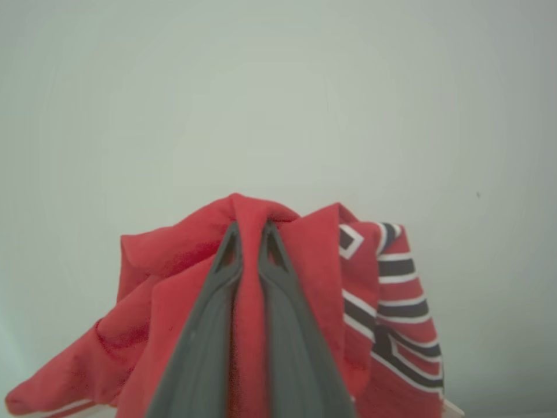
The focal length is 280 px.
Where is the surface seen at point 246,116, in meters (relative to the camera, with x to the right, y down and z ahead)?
(-0.047, -0.139, 0.428)

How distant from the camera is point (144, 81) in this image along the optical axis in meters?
0.43

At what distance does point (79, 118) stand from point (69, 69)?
0.08 meters

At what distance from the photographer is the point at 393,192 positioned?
43.0 centimetres

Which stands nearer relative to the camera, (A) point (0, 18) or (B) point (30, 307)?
(A) point (0, 18)

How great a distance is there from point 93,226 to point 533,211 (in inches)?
27.14

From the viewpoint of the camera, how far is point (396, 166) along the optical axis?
425 mm

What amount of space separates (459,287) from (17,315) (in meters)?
0.82

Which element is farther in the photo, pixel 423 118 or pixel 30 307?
pixel 30 307

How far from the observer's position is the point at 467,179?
1.378 feet

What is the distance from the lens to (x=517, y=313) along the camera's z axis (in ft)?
1.44

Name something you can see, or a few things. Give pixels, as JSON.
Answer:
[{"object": "red garment", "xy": [305, 279]}]

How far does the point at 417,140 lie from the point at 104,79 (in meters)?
0.49

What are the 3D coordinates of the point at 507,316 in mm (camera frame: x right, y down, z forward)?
(347, 163, 442)

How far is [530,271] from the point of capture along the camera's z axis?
43.0cm

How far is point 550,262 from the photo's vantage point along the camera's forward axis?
0.43 metres

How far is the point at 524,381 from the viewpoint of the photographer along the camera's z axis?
1.489ft
